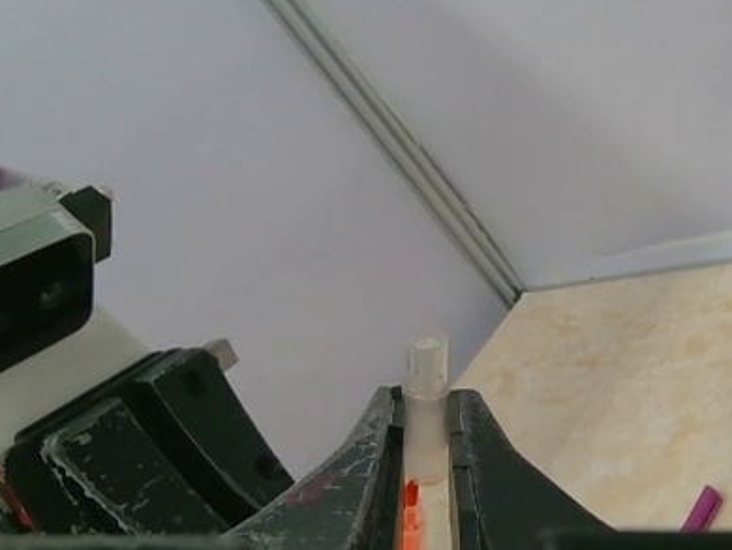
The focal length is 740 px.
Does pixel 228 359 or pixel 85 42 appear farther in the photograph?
pixel 85 42

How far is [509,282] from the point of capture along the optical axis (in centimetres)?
101.6

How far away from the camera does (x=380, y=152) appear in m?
0.963

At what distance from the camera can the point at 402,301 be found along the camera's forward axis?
0.951 meters

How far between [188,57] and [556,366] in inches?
20.98

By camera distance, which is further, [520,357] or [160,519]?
[520,357]

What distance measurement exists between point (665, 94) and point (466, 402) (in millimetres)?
620

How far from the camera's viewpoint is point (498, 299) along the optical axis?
1.023m

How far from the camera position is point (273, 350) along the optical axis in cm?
86.1

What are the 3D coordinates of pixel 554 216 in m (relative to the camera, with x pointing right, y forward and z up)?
(0.232, 0.889, 0.071)

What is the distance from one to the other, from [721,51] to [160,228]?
22.91 inches

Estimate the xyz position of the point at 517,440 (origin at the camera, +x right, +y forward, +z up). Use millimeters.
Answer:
(149, 706, -163)

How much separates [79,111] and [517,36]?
45.4 centimetres

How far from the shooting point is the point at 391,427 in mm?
127

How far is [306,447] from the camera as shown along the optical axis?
86.3 centimetres

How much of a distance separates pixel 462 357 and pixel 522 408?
0.238 m

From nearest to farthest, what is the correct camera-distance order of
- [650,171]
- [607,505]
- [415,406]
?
1. [415,406]
2. [607,505]
3. [650,171]

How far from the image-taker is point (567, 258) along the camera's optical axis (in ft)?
3.035

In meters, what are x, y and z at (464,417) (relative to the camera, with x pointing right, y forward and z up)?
(0.018, 0.132, -0.026)

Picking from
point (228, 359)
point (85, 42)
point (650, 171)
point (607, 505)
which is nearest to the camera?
point (228, 359)

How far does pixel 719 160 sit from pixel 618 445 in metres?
0.296

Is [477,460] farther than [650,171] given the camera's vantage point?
No

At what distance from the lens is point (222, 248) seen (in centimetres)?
84.9
